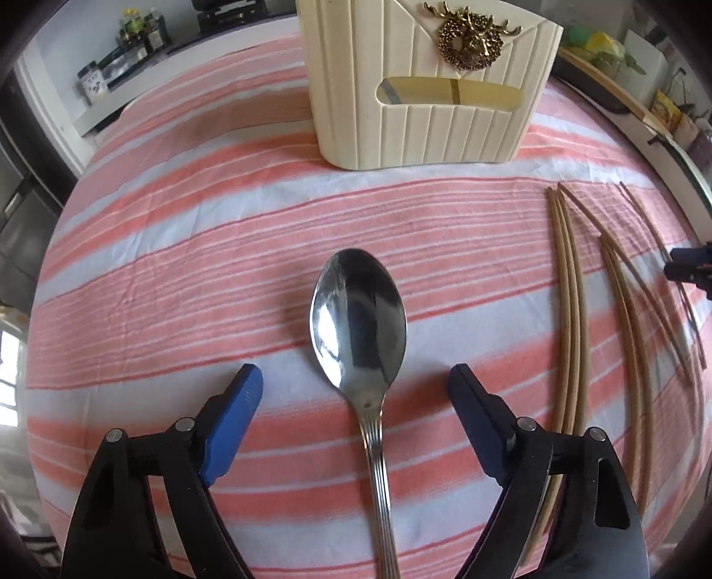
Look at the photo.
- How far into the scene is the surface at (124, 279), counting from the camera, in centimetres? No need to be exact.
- Maybe 14 centimetres.
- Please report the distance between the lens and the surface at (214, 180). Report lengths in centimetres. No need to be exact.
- Its depth is about 17 centimetres.
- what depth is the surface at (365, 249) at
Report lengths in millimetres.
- Approximately 141 millimetres.
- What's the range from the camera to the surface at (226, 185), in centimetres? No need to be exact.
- About 17 centimetres from the camera.
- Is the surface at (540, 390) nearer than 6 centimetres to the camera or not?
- No.
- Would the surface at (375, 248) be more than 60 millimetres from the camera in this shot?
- Yes.
